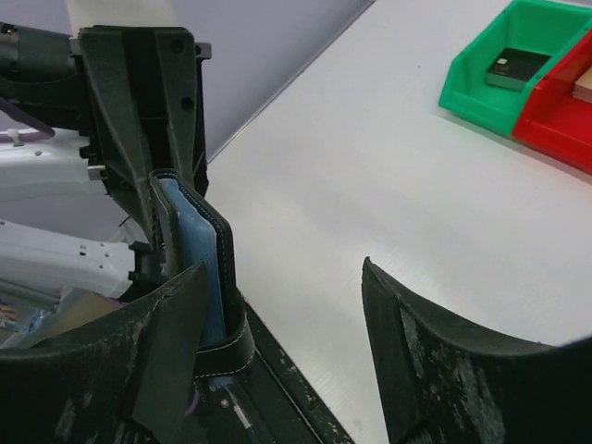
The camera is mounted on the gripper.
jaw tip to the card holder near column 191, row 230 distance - 0.042 metres.
